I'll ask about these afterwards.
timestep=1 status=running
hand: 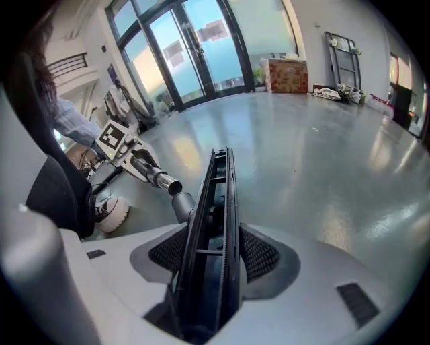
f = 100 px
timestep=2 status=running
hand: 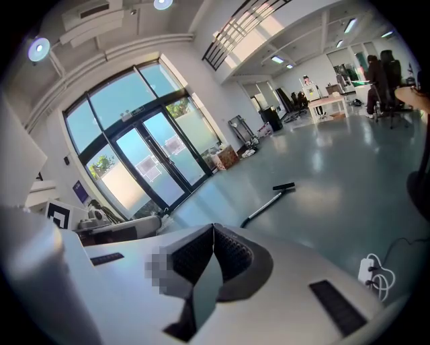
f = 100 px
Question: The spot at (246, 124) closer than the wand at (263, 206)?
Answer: No.

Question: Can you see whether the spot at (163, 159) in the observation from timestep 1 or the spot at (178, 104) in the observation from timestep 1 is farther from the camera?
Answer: The spot at (178, 104) in the observation from timestep 1.

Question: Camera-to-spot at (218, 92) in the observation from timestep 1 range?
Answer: Approximately 169.8 cm.

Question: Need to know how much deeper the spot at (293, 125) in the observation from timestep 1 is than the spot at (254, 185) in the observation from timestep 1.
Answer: Approximately 13.4 cm.

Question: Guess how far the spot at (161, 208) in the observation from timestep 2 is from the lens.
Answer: Approximately 236.8 cm.

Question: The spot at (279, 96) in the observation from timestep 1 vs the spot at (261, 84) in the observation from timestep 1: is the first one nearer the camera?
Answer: Yes.

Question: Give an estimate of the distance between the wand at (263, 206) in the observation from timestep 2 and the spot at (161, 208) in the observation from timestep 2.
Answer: Approximately 240.7 cm.

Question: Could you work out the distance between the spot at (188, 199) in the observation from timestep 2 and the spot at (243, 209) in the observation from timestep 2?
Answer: Approximately 169.7 cm.

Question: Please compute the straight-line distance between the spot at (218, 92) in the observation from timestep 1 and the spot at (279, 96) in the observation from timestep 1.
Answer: Approximately 130.8 cm.

